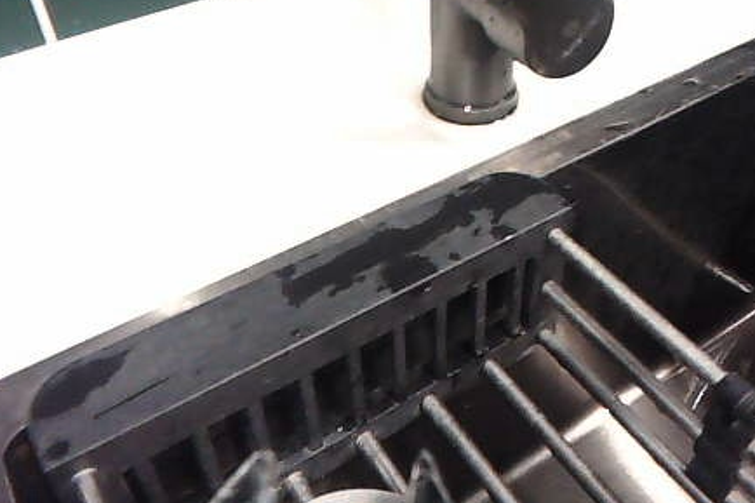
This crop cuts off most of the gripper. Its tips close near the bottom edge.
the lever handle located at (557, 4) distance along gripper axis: 0.216 m.
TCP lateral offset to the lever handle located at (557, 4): Right 0.057 m.
